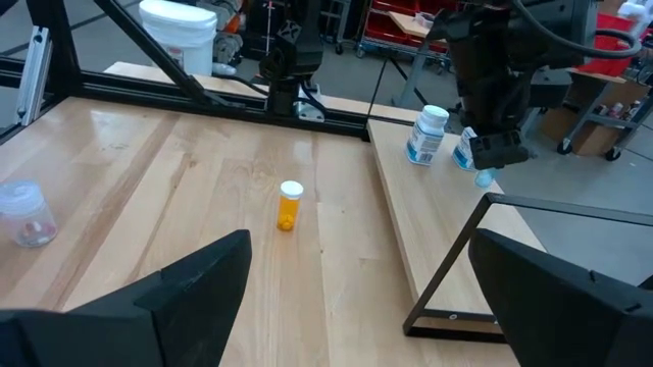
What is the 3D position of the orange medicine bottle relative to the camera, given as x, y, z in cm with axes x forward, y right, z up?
(38.3, -4.2, -0.2)
